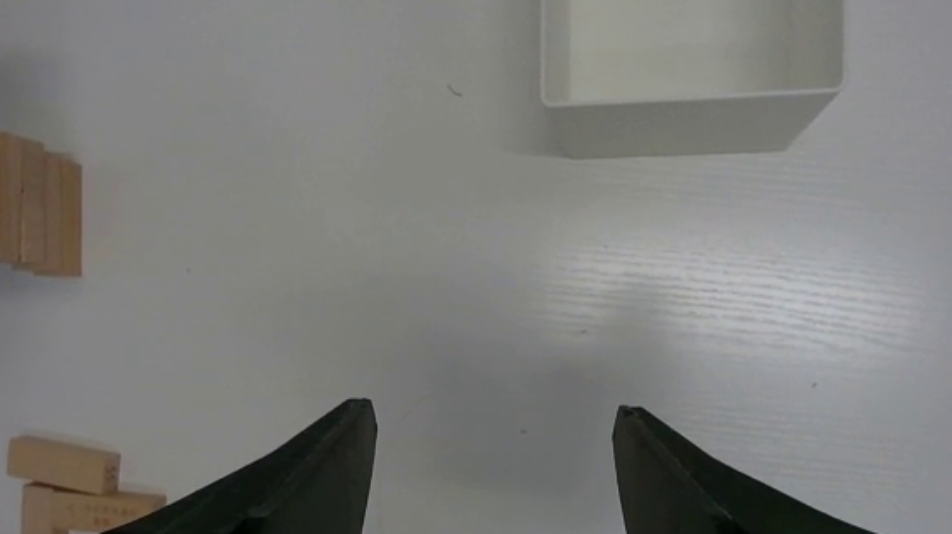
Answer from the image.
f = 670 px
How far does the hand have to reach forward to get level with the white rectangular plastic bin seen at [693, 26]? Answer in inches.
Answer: 10.7
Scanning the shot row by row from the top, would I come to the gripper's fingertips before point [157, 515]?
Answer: Yes.
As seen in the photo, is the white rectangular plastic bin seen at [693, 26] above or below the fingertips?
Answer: Above.
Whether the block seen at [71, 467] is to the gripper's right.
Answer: No.
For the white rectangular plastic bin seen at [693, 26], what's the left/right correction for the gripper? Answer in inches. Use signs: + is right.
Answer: 4.3
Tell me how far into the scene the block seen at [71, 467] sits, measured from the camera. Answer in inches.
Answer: 16.8
